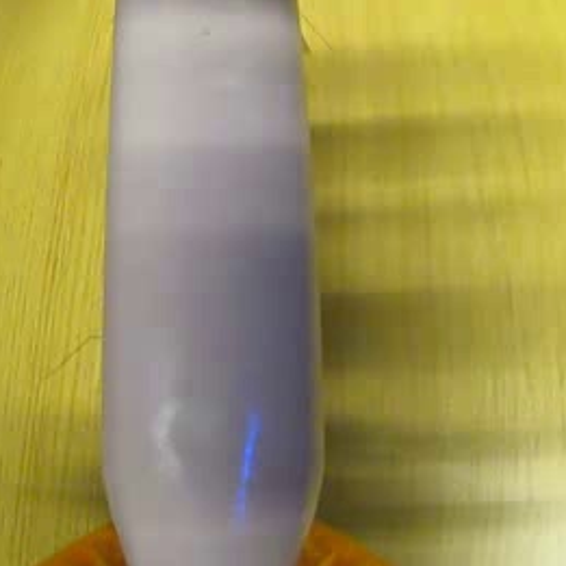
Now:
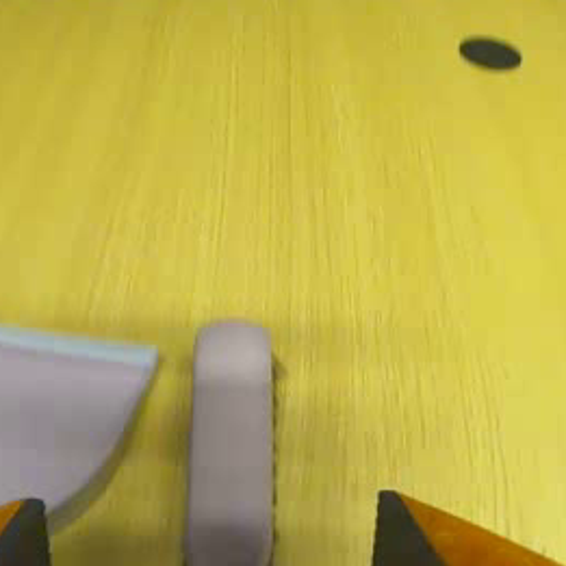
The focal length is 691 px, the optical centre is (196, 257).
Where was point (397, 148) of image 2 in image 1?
out of view
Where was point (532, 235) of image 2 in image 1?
out of view
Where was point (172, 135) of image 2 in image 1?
out of view
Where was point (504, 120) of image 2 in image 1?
out of view
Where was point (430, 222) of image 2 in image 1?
out of view
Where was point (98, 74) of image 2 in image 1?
out of view
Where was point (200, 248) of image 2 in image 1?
out of view
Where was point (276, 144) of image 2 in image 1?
out of view
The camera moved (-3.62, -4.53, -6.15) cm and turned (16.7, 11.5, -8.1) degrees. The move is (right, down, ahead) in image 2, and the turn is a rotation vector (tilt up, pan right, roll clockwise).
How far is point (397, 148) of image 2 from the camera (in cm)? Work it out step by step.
Same point in image 1: out of view, so can't triangulate
Depth by eye ≈ 42.9 cm
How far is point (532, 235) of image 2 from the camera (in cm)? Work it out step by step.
Same point in image 1: out of view, so can't triangulate
Depth by eye ≈ 37.9 cm
